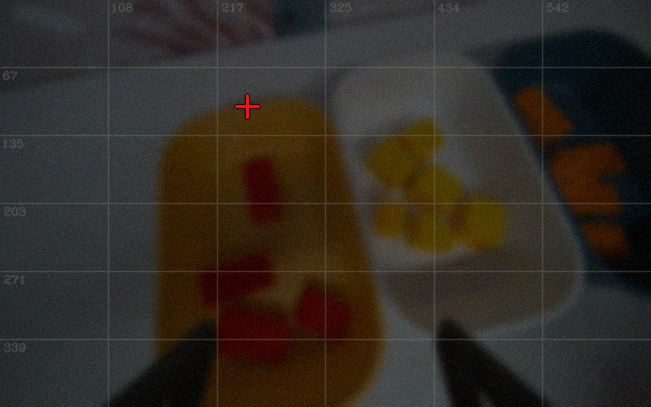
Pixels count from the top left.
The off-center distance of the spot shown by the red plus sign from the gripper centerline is 0.075 metres to the left.
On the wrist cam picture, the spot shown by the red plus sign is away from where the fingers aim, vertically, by 0.063 metres up.
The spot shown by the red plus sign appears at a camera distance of 0.225 metres.
